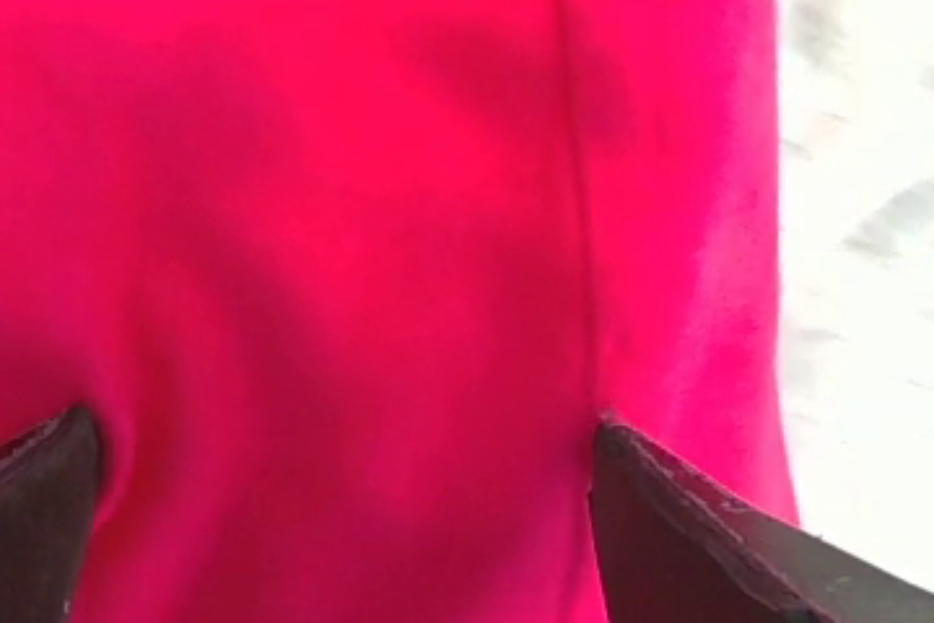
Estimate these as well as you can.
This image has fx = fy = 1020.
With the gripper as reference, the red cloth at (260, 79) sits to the left.
